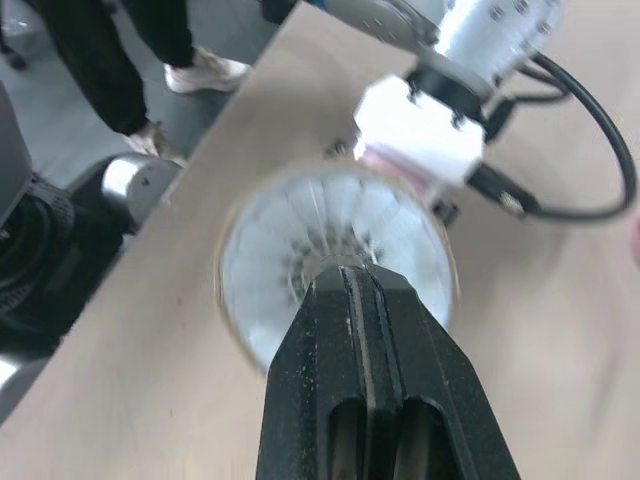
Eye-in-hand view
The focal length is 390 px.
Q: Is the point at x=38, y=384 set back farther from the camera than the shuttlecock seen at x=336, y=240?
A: Yep
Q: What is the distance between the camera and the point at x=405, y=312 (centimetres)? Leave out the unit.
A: 7.0
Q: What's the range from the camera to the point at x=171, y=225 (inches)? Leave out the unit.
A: 10.7
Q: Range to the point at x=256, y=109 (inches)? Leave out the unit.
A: 12.1
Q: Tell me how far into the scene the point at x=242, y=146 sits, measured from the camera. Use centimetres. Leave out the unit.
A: 29.4
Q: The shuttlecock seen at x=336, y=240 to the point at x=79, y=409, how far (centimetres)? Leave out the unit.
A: 20.5
